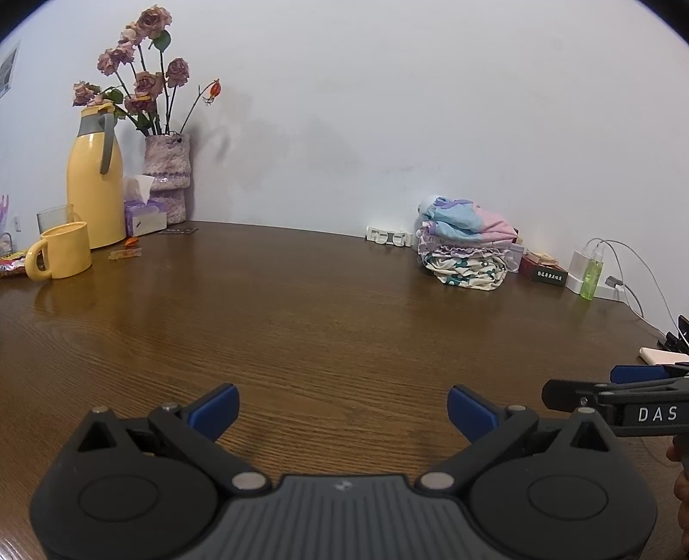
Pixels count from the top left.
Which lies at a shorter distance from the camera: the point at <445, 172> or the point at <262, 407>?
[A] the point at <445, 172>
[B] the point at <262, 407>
B
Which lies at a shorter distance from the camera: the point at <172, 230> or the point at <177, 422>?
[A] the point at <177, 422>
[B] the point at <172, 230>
A
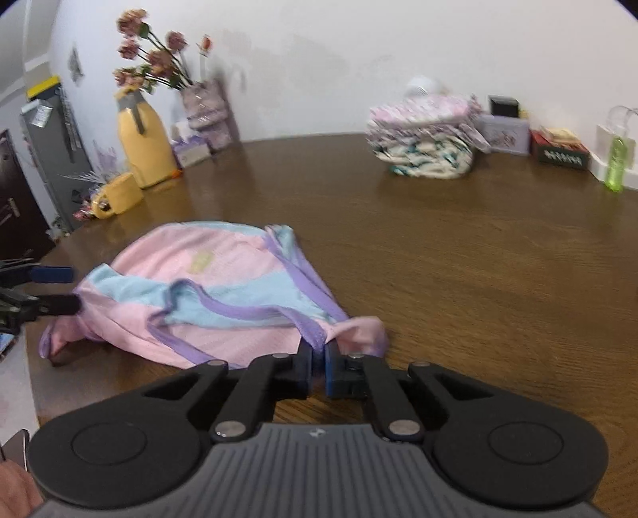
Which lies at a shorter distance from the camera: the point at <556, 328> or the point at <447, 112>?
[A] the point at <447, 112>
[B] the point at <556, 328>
B
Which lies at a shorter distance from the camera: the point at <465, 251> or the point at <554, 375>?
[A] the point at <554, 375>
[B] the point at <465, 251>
A
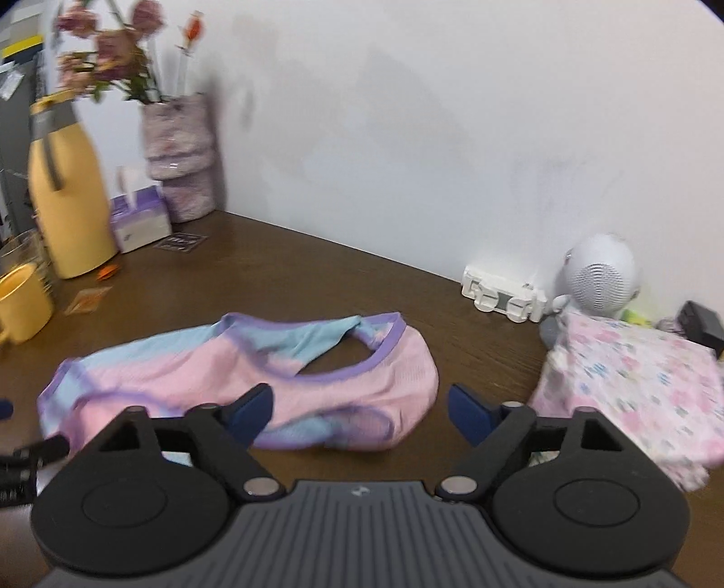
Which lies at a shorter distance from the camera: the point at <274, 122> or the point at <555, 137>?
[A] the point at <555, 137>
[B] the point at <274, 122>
A
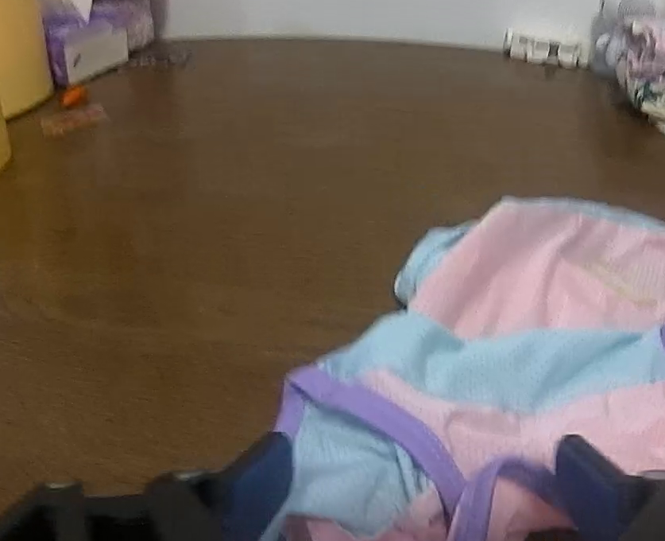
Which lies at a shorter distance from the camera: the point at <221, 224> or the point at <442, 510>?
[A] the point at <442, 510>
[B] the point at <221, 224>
A
